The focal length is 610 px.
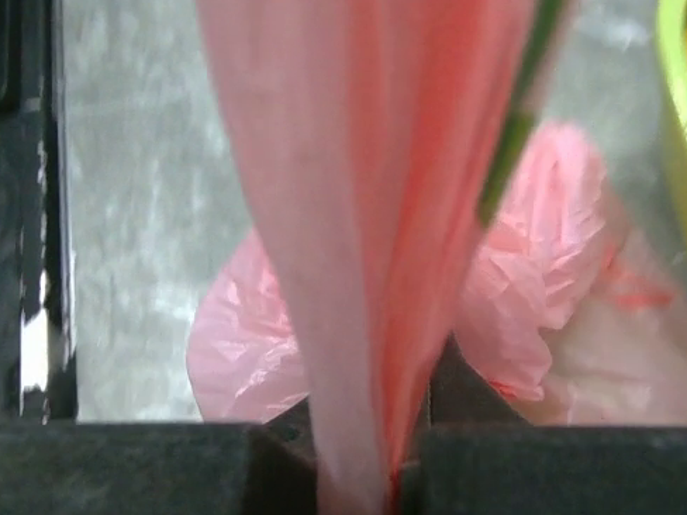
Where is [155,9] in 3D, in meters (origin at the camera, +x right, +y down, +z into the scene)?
(-0.092, -0.124, 0.321)

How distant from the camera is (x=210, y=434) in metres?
0.035

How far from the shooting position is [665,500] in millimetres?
29

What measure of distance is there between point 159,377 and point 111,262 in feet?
0.182

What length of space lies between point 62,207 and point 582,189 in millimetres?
217

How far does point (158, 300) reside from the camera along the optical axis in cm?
25.7

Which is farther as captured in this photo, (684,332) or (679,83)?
(684,332)

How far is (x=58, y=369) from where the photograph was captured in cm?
25.3

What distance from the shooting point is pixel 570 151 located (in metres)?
0.188

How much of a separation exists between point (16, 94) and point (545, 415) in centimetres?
27.5

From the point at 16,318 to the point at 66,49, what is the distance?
0.137 metres

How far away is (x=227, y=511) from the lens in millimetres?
32

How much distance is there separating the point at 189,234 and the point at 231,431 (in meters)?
0.239

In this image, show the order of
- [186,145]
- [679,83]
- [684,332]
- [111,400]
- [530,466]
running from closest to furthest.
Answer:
[530,466], [679,83], [684,332], [111,400], [186,145]

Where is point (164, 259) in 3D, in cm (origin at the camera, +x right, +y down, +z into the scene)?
(-7.2, 0.1, 26.4)

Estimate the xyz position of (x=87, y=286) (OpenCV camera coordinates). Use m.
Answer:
(-0.101, 0.012, 0.266)

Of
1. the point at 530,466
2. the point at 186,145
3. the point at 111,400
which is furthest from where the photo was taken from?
the point at 186,145

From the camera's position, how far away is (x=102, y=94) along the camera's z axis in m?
0.304

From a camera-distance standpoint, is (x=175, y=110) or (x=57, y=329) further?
(x=175, y=110)

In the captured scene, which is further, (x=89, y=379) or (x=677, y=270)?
(x=89, y=379)

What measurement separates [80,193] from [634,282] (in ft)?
0.765

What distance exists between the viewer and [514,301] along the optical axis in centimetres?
18.7

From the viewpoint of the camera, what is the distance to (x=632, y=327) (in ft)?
0.674
